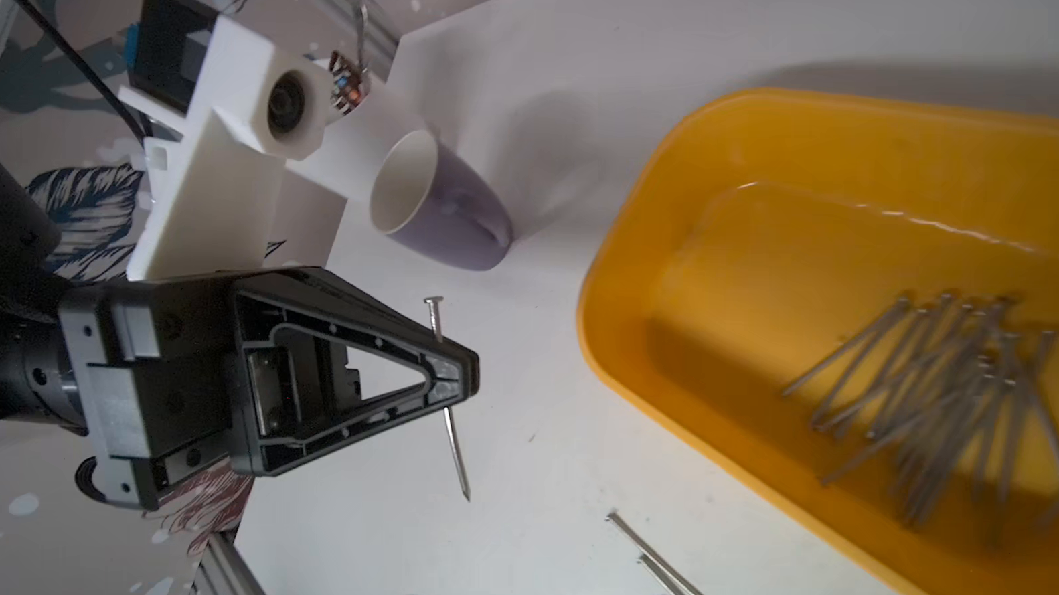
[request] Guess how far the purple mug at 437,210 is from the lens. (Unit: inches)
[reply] 12.9 inches.
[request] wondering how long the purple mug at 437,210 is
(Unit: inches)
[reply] 4.7 inches.
